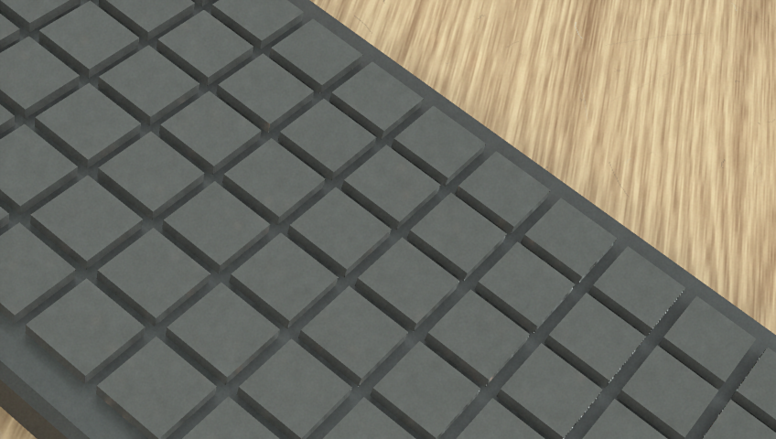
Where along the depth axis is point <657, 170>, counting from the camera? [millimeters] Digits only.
344

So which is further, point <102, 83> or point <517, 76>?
point <517, 76>

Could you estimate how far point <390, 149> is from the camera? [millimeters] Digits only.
303

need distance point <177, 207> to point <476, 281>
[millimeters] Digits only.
67

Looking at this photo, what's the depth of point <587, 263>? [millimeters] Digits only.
295

